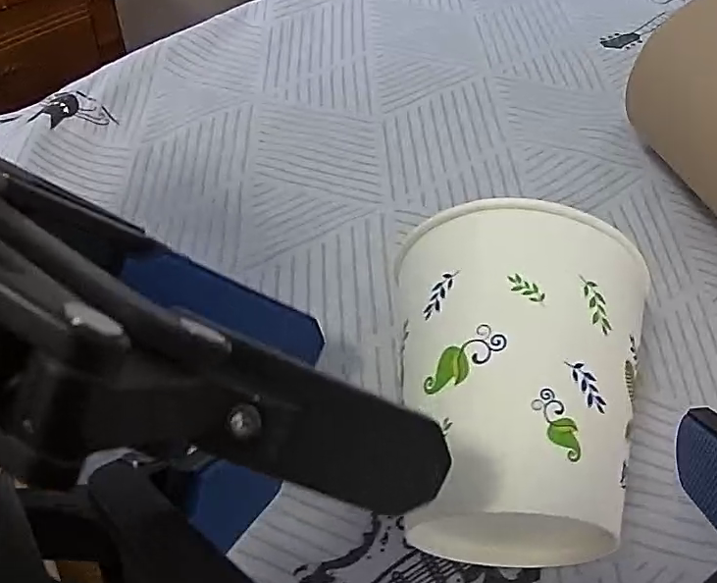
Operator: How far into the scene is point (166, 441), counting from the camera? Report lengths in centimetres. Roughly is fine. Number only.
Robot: 9
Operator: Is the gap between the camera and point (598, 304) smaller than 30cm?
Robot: yes
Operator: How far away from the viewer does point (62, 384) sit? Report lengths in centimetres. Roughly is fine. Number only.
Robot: 7
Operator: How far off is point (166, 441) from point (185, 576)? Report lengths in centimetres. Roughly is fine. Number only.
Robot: 2
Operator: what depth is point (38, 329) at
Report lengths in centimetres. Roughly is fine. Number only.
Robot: 7
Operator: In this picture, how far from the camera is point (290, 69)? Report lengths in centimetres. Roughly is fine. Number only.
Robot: 35
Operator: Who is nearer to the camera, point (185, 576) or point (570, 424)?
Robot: point (185, 576)
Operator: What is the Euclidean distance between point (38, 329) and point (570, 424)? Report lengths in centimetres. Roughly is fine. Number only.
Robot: 10
